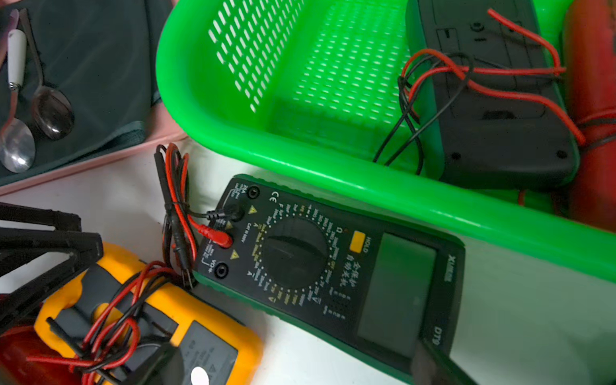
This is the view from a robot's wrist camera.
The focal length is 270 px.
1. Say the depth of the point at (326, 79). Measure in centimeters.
24.3
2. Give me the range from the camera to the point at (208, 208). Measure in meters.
0.218
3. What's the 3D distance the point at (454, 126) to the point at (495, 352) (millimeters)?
136
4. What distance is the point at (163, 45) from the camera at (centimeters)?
14.7
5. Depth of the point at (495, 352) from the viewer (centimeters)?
17.1
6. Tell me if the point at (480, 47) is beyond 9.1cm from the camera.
Yes
